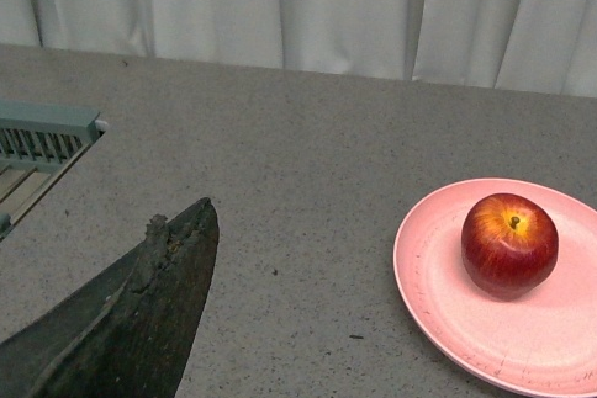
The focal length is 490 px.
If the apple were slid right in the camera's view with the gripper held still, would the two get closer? No.
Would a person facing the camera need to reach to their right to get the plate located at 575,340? No.
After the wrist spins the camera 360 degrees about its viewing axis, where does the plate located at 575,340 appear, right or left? Right.
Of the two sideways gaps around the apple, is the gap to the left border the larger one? Yes.
